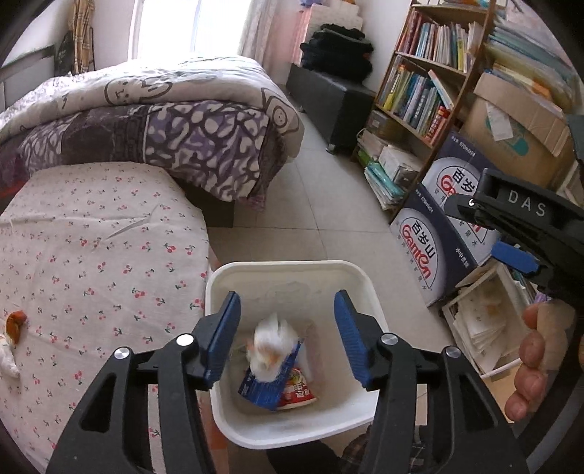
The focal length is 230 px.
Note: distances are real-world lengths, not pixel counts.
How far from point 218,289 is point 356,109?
1.051m

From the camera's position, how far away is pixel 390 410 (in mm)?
43

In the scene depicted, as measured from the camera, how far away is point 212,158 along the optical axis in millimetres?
417

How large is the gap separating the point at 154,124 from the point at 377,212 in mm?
856

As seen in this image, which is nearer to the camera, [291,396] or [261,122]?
[291,396]

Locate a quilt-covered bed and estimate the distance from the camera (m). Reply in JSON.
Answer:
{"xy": [164, 120], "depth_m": 0.375}

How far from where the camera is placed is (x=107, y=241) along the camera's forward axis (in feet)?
0.812

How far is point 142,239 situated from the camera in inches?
10.54

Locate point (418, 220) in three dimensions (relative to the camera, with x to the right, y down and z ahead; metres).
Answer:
(0.449, -0.074, 0.679)

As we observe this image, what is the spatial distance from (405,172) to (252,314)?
0.733 m

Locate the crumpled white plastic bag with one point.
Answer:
(270, 348)

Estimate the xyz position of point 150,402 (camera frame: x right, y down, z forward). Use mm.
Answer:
(-136, 160, 149)

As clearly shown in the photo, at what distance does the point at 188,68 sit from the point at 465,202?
0.725 m

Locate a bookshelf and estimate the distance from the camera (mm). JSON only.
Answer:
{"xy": [420, 88], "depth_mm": 643}

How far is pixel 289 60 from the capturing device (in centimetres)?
175.9

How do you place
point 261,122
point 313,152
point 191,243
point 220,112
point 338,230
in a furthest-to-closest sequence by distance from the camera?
point 313,152 > point 338,230 > point 261,122 > point 220,112 > point 191,243

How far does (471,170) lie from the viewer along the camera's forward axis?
458 millimetres

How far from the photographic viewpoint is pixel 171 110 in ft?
1.238

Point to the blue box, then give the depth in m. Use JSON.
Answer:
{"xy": [265, 388], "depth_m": 0.340}

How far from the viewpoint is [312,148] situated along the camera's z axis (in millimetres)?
1159

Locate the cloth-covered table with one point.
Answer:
(91, 255)

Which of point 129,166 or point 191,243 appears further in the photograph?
point 129,166

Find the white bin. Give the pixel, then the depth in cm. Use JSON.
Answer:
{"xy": [292, 264], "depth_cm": 29.9}
